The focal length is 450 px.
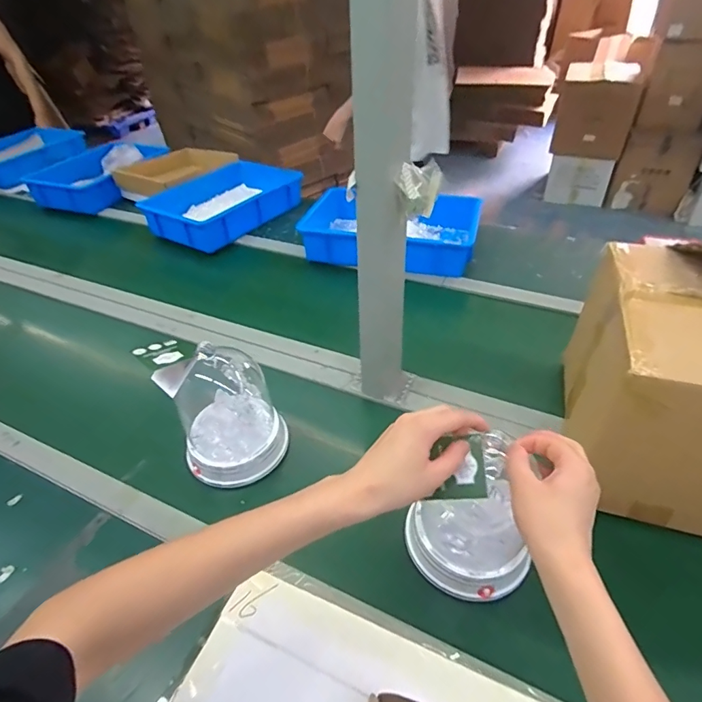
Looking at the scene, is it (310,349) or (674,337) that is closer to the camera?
(674,337)

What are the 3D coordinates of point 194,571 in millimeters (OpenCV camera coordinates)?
(-125, 177, 364)

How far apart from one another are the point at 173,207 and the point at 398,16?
42.33 inches

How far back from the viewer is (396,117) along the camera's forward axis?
512mm

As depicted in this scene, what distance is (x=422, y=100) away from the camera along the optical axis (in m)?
1.636

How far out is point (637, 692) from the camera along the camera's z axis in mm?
283

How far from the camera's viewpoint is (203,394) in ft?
2.362

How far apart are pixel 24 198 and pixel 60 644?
1721mm

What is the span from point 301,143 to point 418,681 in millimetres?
2567

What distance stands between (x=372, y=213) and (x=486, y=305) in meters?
0.623

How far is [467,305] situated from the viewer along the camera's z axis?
1116 millimetres

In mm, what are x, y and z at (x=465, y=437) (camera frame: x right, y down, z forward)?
(118, 89, 469)

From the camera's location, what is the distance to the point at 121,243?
1.521 metres

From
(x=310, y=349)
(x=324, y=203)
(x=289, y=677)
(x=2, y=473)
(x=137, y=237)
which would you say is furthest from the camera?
(x=137, y=237)

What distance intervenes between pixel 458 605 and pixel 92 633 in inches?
15.84

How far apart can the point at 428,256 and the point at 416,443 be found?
26.42 inches

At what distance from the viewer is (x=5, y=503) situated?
0.643 metres

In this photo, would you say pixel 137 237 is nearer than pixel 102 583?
No

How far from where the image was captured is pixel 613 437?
516 mm

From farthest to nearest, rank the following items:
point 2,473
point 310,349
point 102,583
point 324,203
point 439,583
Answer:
point 324,203 > point 310,349 > point 2,473 > point 439,583 > point 102,583

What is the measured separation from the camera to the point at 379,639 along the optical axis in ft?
1.699

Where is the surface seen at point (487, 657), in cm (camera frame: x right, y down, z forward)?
(15.4, 34.6, 51.3)
